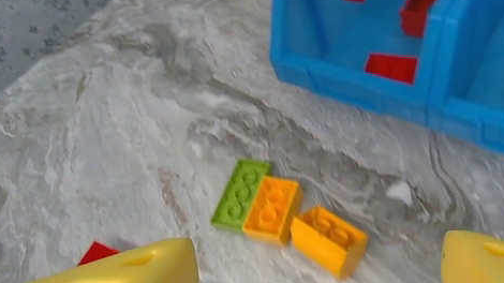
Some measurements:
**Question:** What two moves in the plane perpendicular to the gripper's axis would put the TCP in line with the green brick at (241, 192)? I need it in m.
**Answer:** Left: 0.061 m, then down: 0.155 m.

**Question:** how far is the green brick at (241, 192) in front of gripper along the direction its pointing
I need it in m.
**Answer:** 0.219 m.

